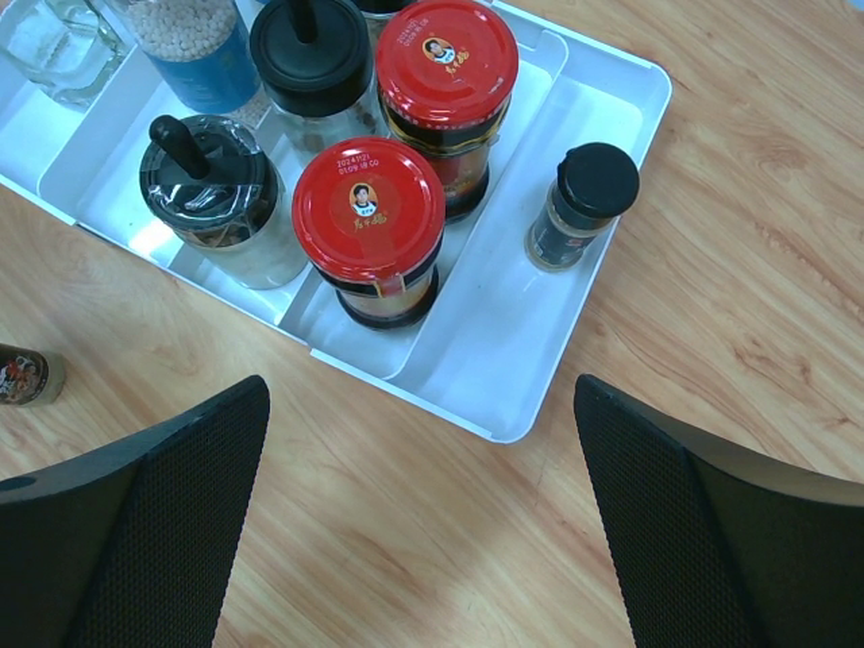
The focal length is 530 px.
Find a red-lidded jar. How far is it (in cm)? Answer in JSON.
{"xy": [448, 54], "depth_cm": 23.4}
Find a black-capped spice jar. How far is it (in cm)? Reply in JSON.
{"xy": [596, 188], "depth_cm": 26.0}
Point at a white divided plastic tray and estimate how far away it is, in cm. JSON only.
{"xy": [478, 363], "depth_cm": 34.8}
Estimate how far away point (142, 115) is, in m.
0.377
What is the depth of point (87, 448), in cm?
33.8
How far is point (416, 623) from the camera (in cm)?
31.9
